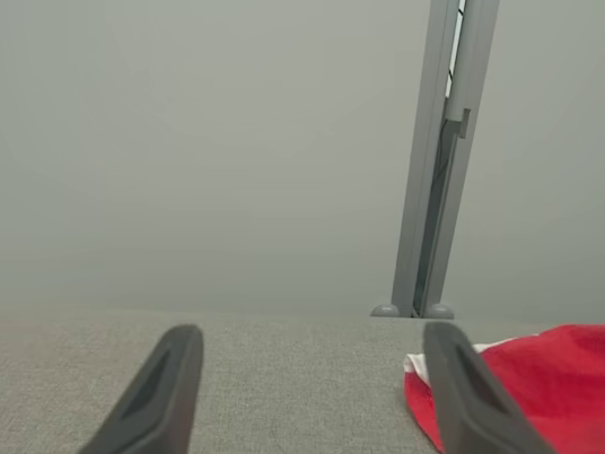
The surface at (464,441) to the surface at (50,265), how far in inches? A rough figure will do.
approximately 29 inches

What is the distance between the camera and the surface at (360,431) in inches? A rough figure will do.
approximately 12 inches

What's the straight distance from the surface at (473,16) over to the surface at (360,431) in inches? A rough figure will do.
approximately 20 inches

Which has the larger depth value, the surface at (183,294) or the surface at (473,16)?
the surface at (183,294)

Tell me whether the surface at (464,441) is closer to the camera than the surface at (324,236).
yes

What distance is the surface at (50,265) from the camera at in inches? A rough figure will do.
approximately 29 inches

